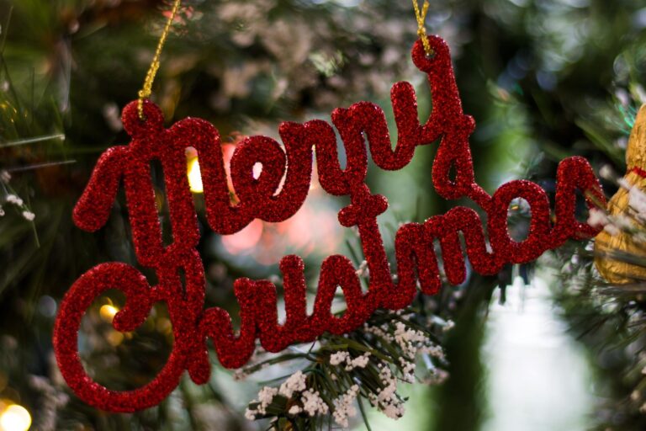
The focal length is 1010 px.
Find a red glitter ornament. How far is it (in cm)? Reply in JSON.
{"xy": [289, 204], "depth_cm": 23.6}
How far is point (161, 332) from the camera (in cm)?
27.8
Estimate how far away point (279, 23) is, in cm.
27.2
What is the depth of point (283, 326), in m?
0.23
